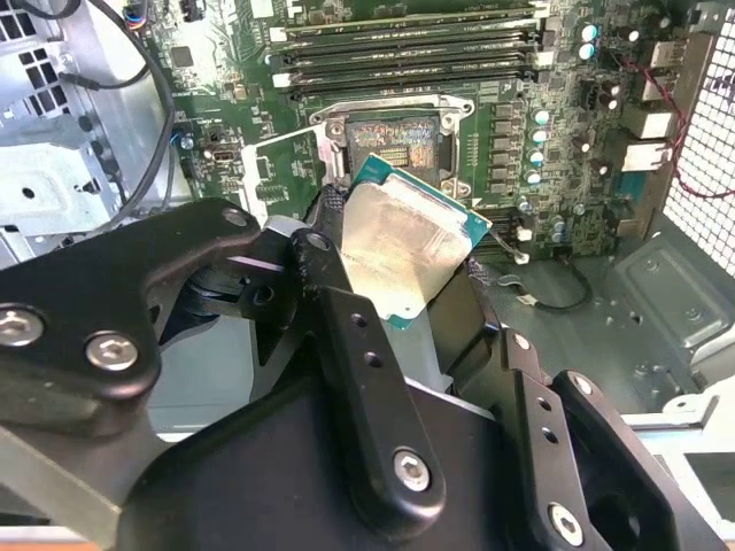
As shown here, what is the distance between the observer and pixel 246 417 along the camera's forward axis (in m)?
0.066

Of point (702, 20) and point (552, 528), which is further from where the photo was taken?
point (702, 20)

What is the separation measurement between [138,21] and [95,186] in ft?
0.303

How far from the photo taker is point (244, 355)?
293mm

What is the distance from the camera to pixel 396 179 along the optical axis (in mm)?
135

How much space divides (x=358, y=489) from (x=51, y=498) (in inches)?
1.50

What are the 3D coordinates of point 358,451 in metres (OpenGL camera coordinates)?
(-0.001, -0.024, -0.062)

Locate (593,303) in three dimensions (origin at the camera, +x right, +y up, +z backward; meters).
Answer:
(0.152, -0.020, -0.302)

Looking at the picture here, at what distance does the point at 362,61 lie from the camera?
0.265 meters

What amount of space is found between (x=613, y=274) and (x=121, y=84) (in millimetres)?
335

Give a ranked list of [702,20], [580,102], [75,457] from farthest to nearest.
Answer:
[580,102], [702,20], [75,457]

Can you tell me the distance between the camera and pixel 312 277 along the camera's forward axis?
0.097 meters

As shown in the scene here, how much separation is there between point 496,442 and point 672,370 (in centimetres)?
20.0

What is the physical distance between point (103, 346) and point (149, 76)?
0.924ft

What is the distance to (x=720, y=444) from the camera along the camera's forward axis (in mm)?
233

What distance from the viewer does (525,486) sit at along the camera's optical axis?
0.071 meters

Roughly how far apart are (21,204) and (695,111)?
14.19 inches

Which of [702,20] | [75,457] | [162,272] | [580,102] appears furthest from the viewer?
[580,102]

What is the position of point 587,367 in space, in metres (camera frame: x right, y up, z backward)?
(0.128, -0.055, -0.261)

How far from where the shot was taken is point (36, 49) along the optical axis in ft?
0.868

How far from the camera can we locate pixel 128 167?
1.055 ft
